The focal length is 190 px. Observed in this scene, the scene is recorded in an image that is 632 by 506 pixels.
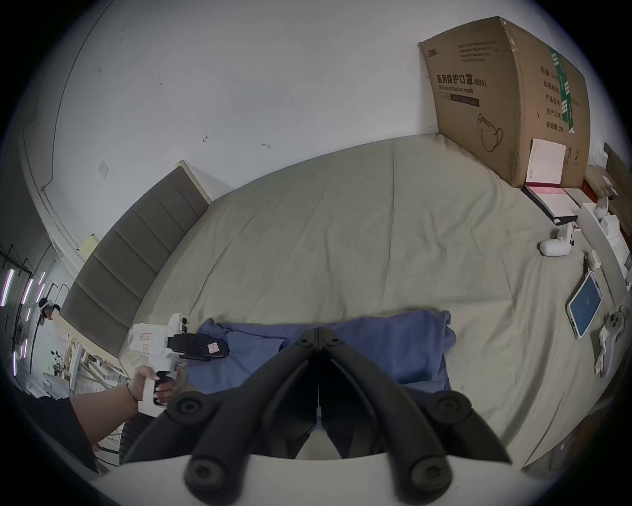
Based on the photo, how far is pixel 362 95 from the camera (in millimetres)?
664

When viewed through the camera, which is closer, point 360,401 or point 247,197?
point 360,401

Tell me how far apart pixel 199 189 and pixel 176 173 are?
0.207 metres

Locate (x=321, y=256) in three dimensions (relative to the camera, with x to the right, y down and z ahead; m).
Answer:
(0.012, 0.007, 0.392)

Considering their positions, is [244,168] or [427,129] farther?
[244,168]

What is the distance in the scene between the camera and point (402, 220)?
37.8 cm

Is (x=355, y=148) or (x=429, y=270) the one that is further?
(x=355, y=148)

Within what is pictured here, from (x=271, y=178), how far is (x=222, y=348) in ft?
2.839

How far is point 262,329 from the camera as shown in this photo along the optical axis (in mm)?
312

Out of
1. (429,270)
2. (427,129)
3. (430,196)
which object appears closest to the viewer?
(429,270)

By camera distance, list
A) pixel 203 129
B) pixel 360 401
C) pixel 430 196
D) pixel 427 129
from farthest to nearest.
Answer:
pixel 203 129
pixel 427 129
pixel 430 196
pixel 360 401

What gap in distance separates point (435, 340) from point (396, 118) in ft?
3.221

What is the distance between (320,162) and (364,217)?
539 mm

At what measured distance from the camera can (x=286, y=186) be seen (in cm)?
74.4

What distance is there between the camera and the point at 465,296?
0.733 ft

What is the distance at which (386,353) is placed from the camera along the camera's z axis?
200 millimetres

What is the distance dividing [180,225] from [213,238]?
477mm

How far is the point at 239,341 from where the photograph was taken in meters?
0.303

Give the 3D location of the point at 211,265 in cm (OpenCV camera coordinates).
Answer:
(-33.8, 4.0, 54.2)

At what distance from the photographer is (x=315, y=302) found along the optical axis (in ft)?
1.050

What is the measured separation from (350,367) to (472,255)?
33.1 centimetres

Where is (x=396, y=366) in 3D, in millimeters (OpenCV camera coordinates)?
(98, 138, 187)

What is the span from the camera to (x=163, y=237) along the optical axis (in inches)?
31.64
